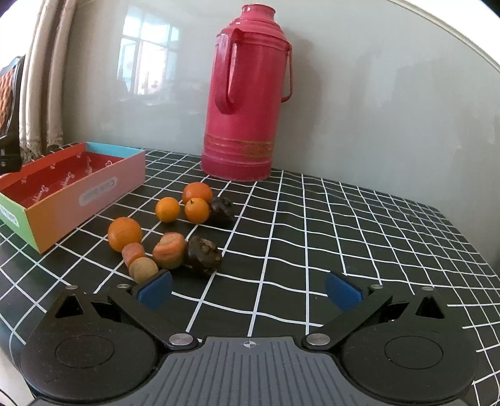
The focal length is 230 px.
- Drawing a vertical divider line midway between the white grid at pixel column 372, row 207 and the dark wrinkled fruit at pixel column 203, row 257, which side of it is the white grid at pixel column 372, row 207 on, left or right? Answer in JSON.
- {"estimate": "right"}
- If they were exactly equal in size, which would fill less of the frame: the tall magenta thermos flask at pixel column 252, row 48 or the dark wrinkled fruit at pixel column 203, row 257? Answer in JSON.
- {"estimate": "the tall magenta thermos flask"}
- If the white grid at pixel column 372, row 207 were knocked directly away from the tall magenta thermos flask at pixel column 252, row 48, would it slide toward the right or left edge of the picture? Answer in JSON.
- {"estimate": "right"}
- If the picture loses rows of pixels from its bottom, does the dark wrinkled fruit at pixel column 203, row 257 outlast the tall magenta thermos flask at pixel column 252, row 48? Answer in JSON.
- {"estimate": "no"}
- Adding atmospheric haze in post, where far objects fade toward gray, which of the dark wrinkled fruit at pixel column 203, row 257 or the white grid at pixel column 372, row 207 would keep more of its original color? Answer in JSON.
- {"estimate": "the dark wrinkled fruit"}
